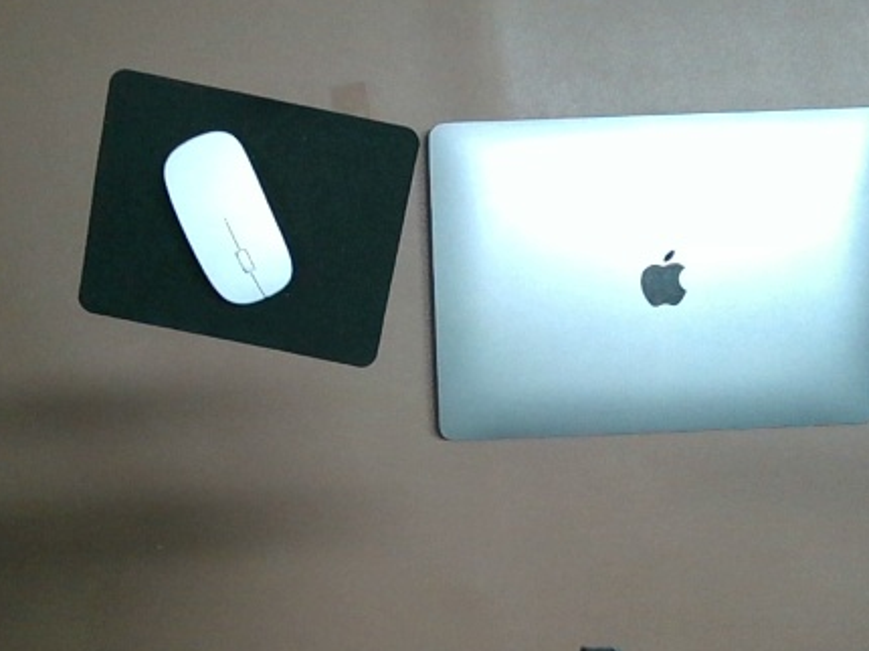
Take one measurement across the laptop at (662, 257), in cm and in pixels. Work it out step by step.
True size ≈ 21.1 cm
Endpoints: (658, 117), (669, 432)
Apparent size = √((669 - 658)² + (432 - 117)²) = 315 px
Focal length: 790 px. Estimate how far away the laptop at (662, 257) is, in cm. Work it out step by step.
Distance = focal length × true size / apparent size = 790 × 21.1 / 315 = 52.9 cm
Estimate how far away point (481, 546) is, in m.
0.559
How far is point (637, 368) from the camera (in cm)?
53.3
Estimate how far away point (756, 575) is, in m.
0.562
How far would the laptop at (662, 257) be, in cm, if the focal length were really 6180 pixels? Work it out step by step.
Distance = focal length × true size / apparent size = 6180 × 21.1 / 315 = 414.0 cm
